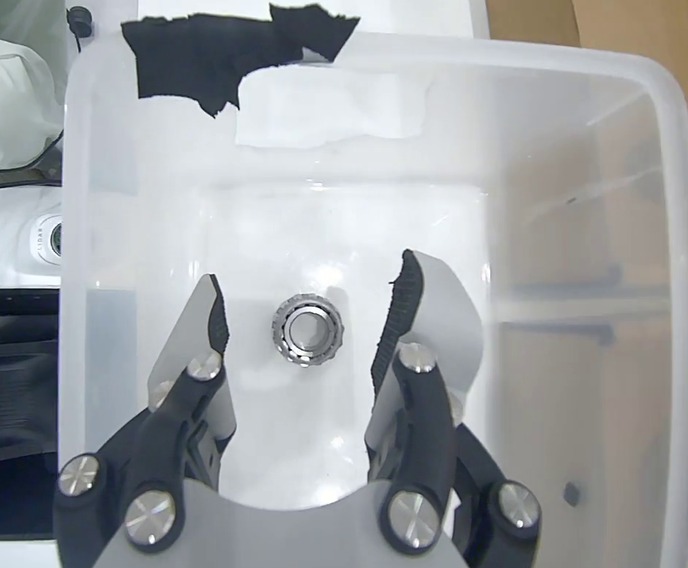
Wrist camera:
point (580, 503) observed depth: 14.9 cm
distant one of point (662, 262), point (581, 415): Point (581, 415)
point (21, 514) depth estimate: 37.7 cm
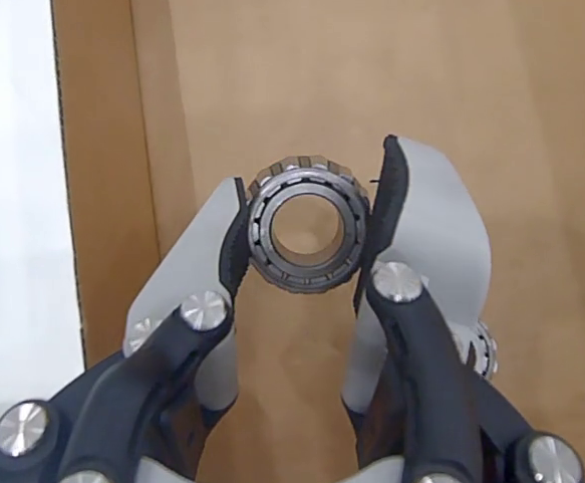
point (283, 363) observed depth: 18.9 cm
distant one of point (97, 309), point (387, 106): Point (387, 106)
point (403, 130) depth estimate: 18.7 cm
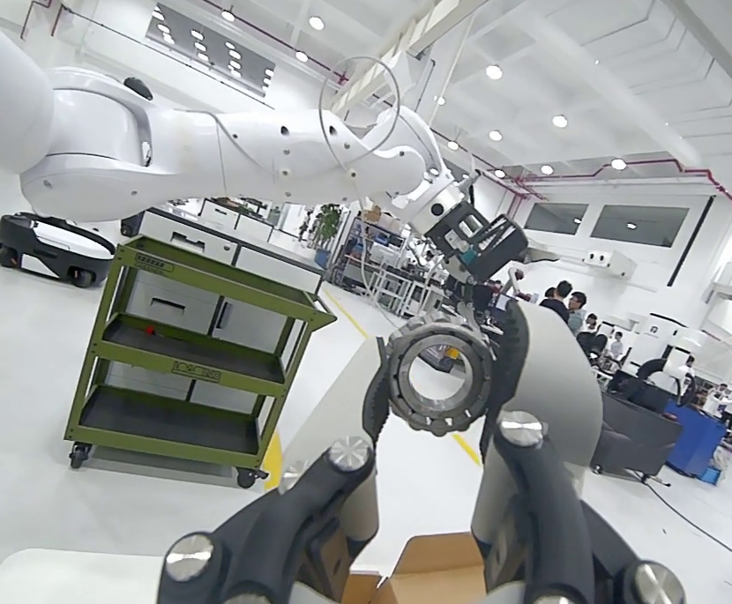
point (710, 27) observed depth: 363.2 cm
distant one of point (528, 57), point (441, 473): Point (528, 57)
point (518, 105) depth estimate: 632.8 cm
